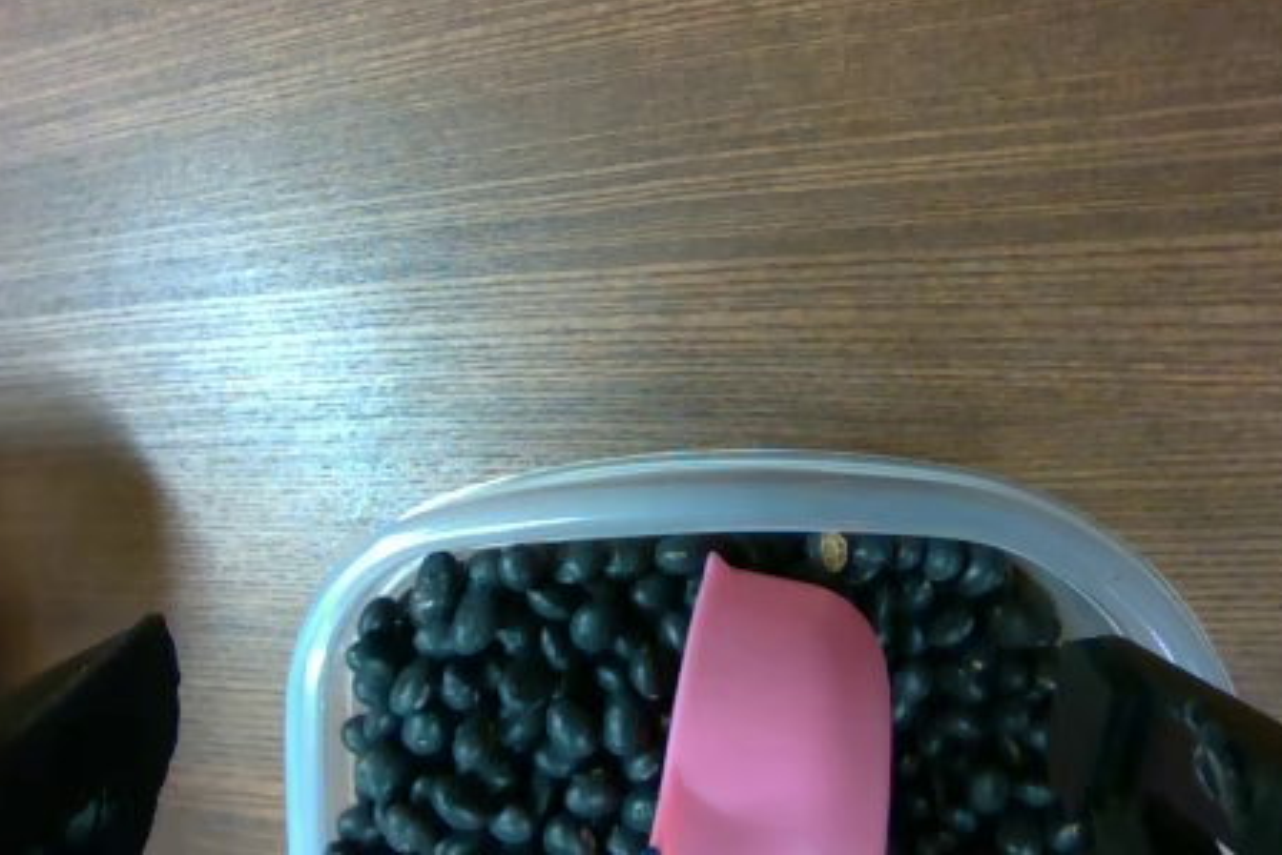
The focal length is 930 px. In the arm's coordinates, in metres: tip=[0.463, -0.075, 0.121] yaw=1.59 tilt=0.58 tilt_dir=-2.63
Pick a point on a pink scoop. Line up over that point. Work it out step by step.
Pink scoop: at (779, 702)
Where the gripper would land: (747, 568)
Offset right in the picture: about 0.008 m
Offset up in the picture: about -0.018 m
Picture right, in the arm's axes = (cos(yaw), sin(yaw)) = (cos(1.59), sin(1.59)) = (-0.019, 1.000)
Picture up, in the arm's axes = (-sin(yaw), cos(yaw)) = (-1.000, -0.019)
Move = offset right * picture right + offset up * picture up = 0.008 * (-0.019, 1.000) + (-0.018) * (-1.000, -0.019) = (0.018, 0.008) m
New position = tip + move = (0.463, -0.075) + (0.018, 0.008) = (0.481, -0.067) m
Distance to move = sqrt(0.018^2 + 0.008^2) = 0.01970 m
Lined up before the move (within 0.02 m)? 0.01970 < 0.02, so yes
